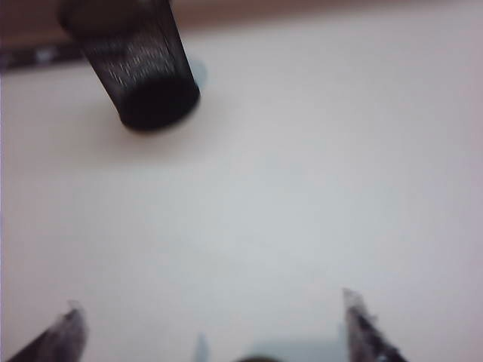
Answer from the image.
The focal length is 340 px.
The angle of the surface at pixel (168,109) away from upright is 10°.
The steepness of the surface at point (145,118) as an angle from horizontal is 80°.
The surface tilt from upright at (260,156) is 90°.
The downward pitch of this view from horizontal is 52°.
